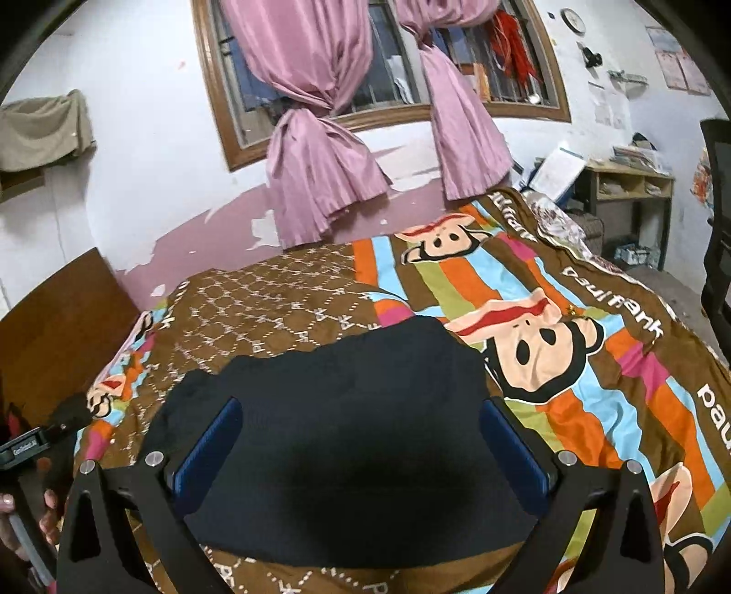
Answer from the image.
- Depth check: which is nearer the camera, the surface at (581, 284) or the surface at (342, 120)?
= surface at (581, 284)
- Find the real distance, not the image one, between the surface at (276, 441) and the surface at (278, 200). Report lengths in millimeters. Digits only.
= 1025
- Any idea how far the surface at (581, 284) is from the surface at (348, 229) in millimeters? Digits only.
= 936
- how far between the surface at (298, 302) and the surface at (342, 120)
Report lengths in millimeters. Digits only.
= 822
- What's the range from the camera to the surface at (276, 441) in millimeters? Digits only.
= 265
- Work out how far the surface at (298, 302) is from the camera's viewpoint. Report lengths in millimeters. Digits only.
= 659
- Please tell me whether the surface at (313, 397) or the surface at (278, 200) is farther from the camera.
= surface at (278, 200)
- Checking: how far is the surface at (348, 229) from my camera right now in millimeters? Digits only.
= 1185
